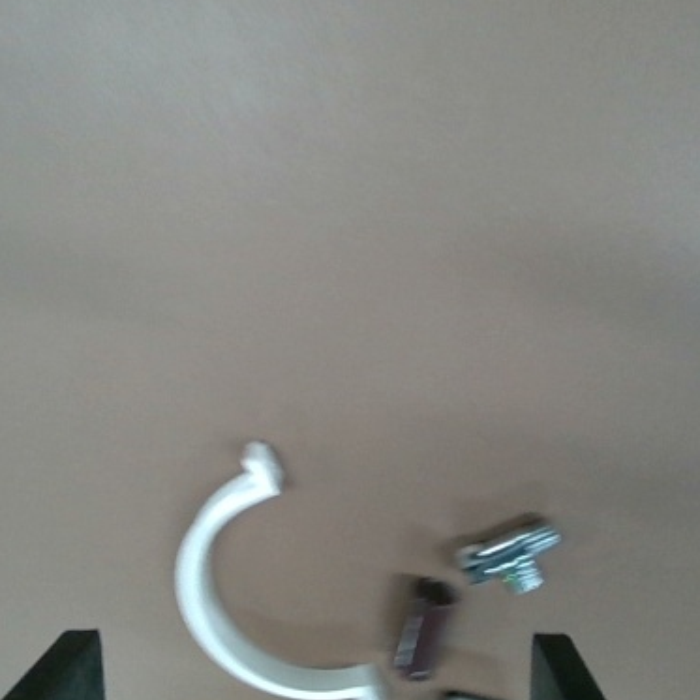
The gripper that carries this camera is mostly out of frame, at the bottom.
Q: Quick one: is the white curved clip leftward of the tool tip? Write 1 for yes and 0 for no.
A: 1
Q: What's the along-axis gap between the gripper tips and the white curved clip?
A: About 0.314 meters along the axis.
